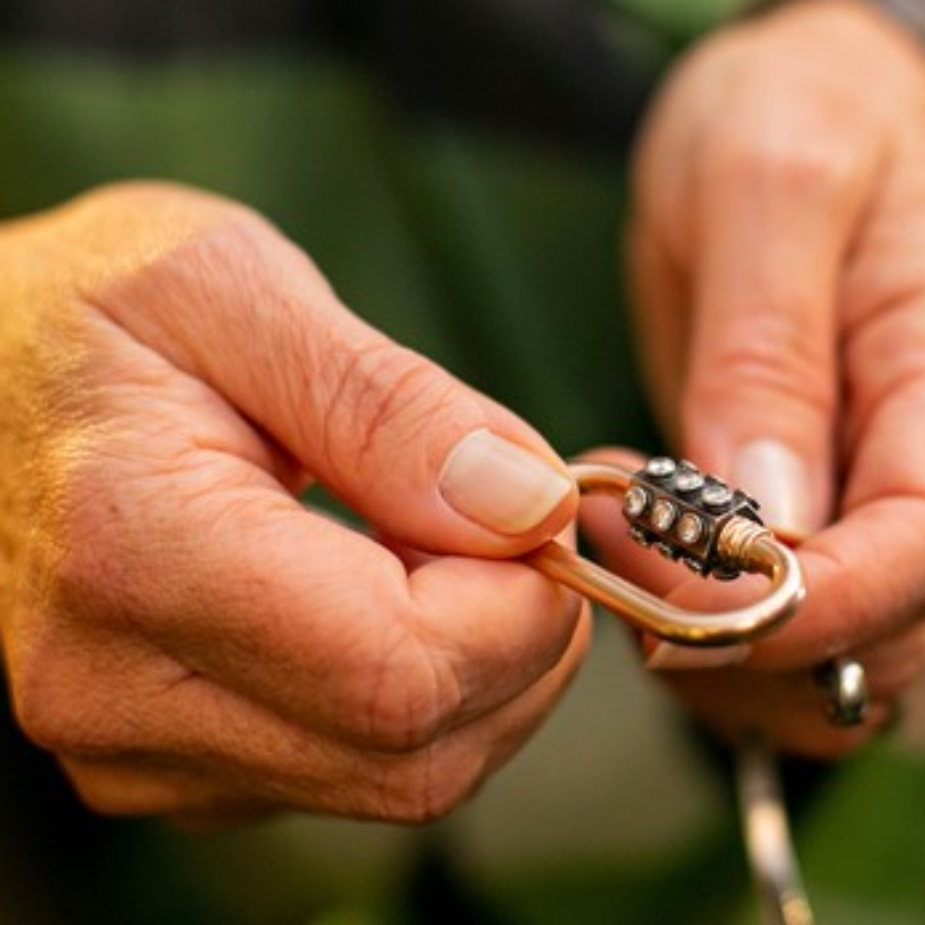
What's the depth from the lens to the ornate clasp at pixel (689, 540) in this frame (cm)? 27.0 cm
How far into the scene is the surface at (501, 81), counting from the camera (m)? 0.407 m
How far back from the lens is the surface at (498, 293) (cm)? 40.6 cm
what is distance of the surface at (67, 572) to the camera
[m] 0.274 m
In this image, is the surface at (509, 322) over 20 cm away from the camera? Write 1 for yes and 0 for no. 1
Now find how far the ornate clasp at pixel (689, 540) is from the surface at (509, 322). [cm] 13.9 cm
